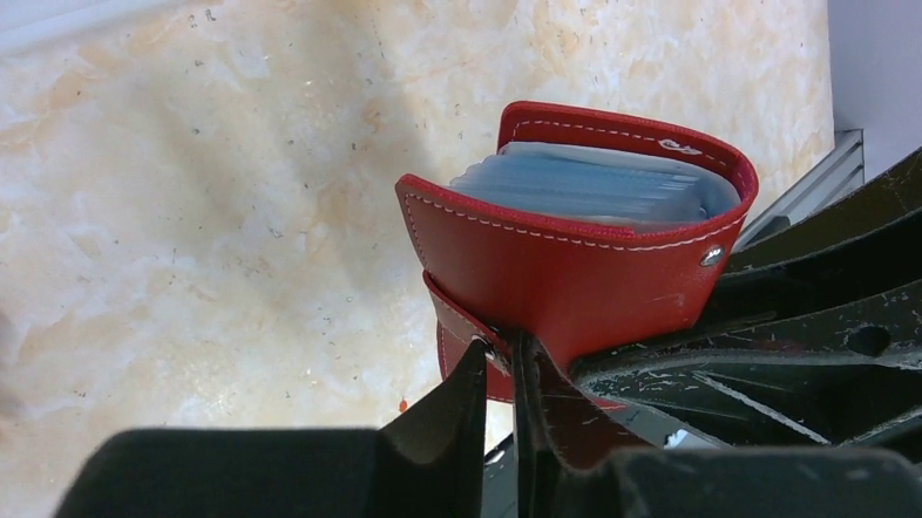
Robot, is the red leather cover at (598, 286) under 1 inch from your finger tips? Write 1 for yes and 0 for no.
0
